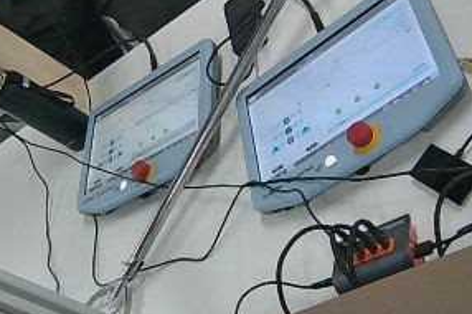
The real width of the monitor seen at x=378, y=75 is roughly 29.5 cm.
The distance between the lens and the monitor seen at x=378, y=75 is 89.8 cm.
